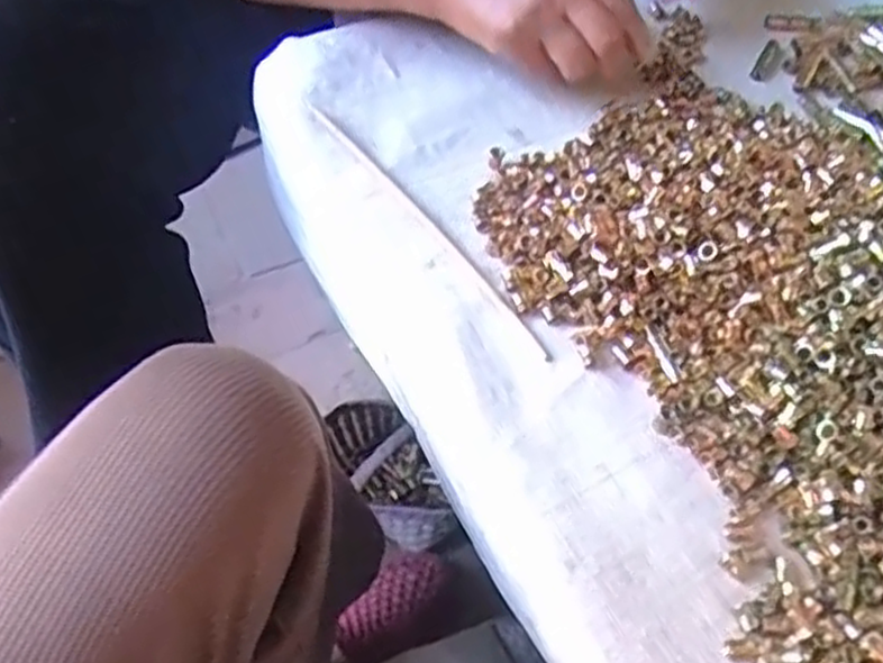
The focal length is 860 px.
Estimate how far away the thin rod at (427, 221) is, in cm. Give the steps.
Endpoints: (319, 108), (550, 362)
True span ~ 19.2 cm
Apparent span = sqrt((550 - 319)**2 + (362 - 108)**2) = 343 px
Depth = focal length * true span / apparent span = 860 * 19.2 / 343 = 48.1 cm
